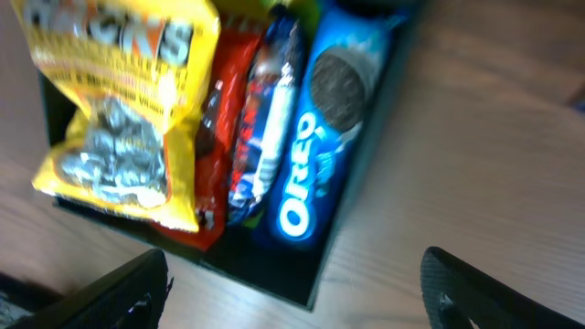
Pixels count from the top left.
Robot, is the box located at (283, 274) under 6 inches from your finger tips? Yes.
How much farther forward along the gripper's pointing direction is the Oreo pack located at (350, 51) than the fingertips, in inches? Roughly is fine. 4 inches.
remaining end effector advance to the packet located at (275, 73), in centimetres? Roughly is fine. 11 centimetres.
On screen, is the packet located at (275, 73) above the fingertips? Yes.
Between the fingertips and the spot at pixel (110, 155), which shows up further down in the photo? The fingertips.
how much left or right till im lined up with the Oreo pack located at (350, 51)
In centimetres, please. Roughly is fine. Right by 3 centimetres.
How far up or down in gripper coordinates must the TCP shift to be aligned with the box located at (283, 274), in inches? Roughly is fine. Down by 3 inches.
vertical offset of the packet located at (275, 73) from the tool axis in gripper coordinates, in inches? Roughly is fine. Up by 2 inches.
